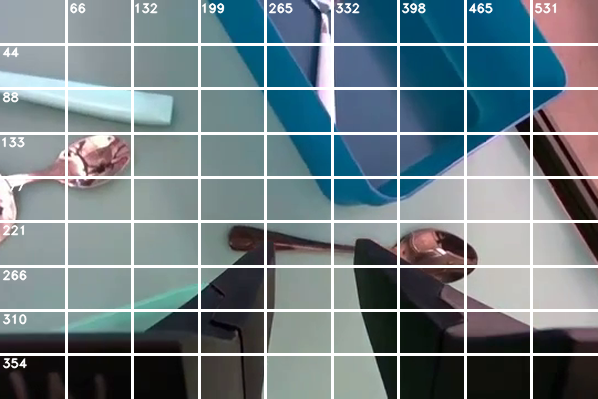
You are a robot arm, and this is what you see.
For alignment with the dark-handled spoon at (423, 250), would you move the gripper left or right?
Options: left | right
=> right
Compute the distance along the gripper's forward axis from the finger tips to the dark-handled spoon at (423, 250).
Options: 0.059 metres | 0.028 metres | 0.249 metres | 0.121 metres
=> 0.121 metres
